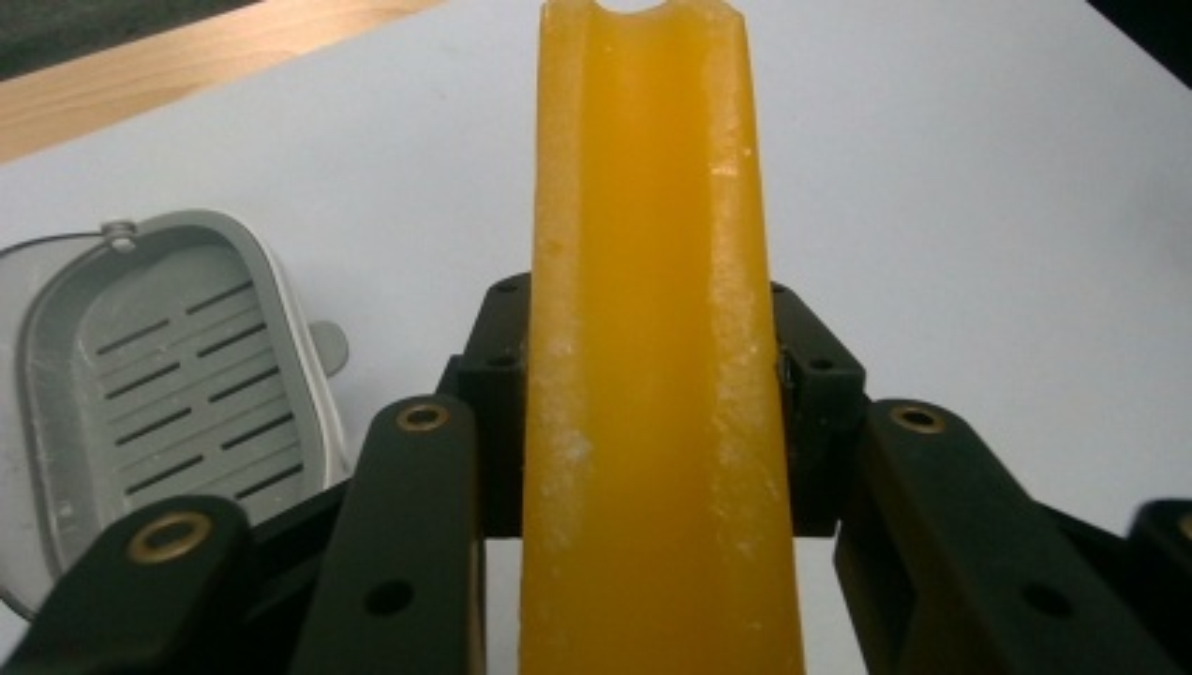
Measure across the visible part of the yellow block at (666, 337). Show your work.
Actual size ≈ 3.2 cm
Opposite edges: (529, 337), (774, 337)
Size in the image = 774 − 529 = 245 px
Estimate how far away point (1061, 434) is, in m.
0.276
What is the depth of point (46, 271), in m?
0.189
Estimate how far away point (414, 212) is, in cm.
26.6
